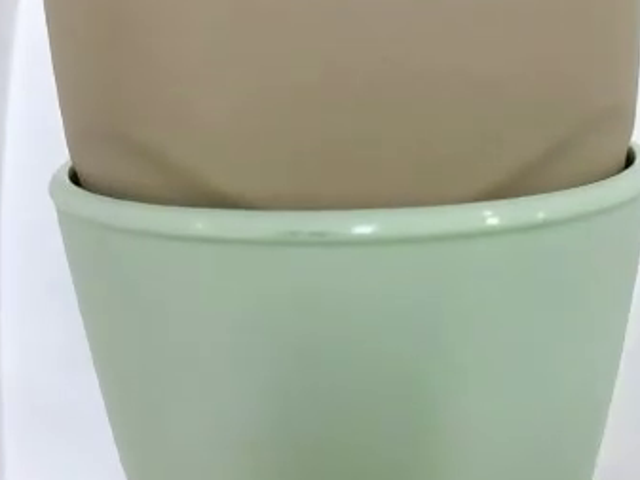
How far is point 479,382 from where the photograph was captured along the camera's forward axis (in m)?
0.067

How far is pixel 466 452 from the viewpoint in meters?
0.071

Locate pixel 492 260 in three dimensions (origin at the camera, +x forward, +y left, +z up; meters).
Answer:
(0.061, -0.016, -0.002)

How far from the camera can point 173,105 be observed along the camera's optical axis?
0.202 feet

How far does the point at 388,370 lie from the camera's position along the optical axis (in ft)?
0.211

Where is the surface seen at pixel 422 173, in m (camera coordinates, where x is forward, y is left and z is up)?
(0.062, -0.009, 0.006)

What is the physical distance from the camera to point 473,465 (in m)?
0.072

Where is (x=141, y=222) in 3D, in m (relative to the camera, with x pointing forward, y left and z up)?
(0.063, 0.017, 0.002)

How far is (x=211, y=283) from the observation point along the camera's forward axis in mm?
62

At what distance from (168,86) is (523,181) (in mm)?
35

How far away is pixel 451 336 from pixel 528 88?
0.024 m

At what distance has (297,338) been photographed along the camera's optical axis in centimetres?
6.3

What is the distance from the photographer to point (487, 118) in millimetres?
61

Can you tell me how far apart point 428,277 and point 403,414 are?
0.015 m

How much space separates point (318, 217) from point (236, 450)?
2.9cm

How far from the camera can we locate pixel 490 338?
0.065 m

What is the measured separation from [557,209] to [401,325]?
0.018m
